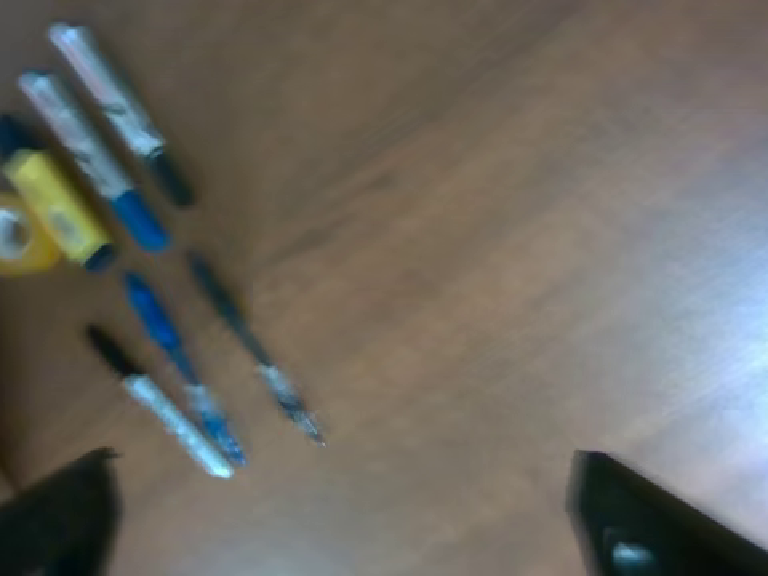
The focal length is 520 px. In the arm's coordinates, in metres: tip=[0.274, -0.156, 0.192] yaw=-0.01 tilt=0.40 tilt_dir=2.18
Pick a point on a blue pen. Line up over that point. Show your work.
Blue pen: pixel (154, 317)
Going straight down, the gripper lands at: (439, 311)
Gap right in the picture ~ -0.180 m
Gap up in the picture ~ -0.012 m
Picture right, in the arm's axes = (cos(yaw), sin(yaw)) = (cos(-0.01), sin(-0.01)) = (1.000, -0.010)
Picture up, in the arm's axes = (-sin(yaw), cos(yaw)) = (0.010, 1.000)
Move = gap right * picture right + gap up * picture up = -0.180 * (1.000, -0.010) + (-0.012) * (0.010, 1.000) = (-0.180, -0.010) m
Goal = tip + move = (0.274, -0.156) + (-0.180, -0.010) = (0.094, -0.166) m
Distance to move = sqrt((-0.180)**2 + (-0.010)**2) = 0.180 m
Lined up to begin with (within 0.02 m)? 0.180 >= 0.02, so no
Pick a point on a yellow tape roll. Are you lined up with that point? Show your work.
Yellow tape roll: pixel (15, 250)
Going straight down, the gripper lands at: (439, 311)
Gap right in the picture ~ -0.281 m
Gap up in the picture ~ 0.030 m
Picture right, in the arm's axes = (cos(yaw), sin(yaw)) = (cos(-0.01), sin(-0.01)) = (1.000, -0.010)
Picture up, in the arm's axes = (-sin(yaw), cos(yaw)) = (0.010, 1.000)
Move = gap right * picture right + gap up * picture up = -0.281 * (1.000, -0.010) + 0.030 * (0.010, 1.000) = (-0.281, 0.033) m
Goal = tip + move = (0.274, -0.156) + (-0.281, 0.033) = (-0.007, -0.123) m
Distance to move = sqrt((-0.281)**2 + 0.033**2) = 0.283 m
Lined up (within 0.02 m)? 0.283 >= 0.02, so no
